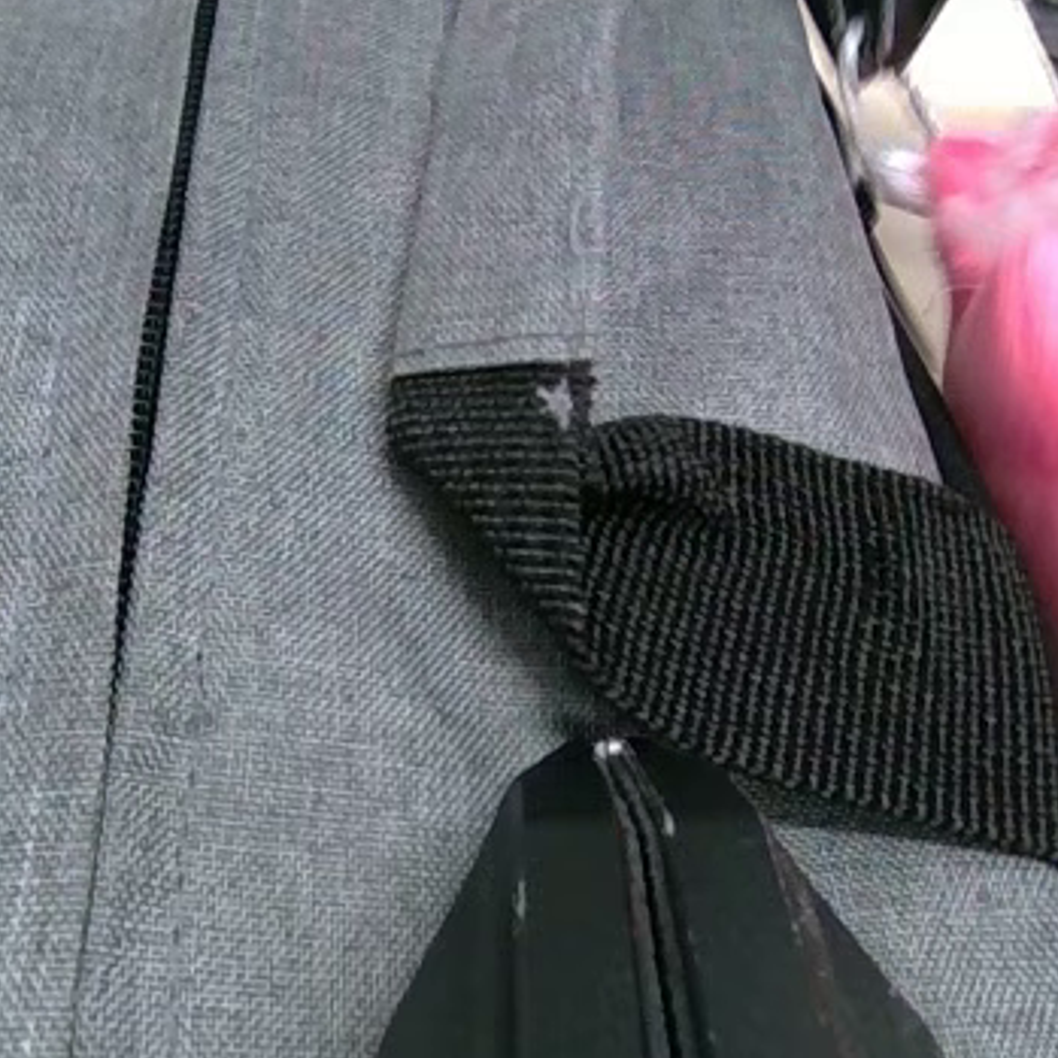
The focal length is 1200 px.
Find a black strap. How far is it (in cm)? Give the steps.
Pixel: (798, 619)
Edge pixels: (442, 501), (1056, 712)
Apparent size = sqrt((1056 - 442)^2 + (712 - 501)^2) = 649 px
True size: about 5.7 cm
Distance from the camera = focal length * true size / apparent size = 1200 * 5.7 / 649 = 10.5 cm
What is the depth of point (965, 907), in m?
0.099
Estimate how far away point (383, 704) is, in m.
0.099
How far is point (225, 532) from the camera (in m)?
0.101
